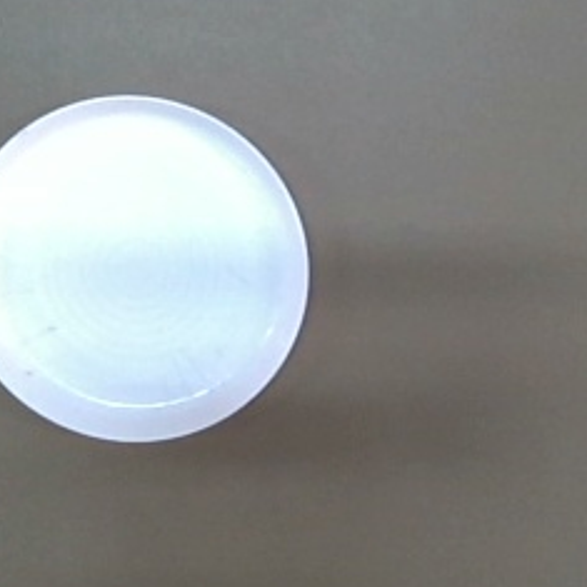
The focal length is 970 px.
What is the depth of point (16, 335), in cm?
52.5
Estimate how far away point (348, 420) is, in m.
0.549
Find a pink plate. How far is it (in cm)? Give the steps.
Pixel: (133, 268)
Endpoints: (131, 96), (131, 440)
Span in pixels = 440 − 96 = 344 px
True span ≈ 18.5 cm
Depth = focal length × true span / span in pixels = 970 × 18.5 / 344 = 52.2 cm
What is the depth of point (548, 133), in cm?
52.1
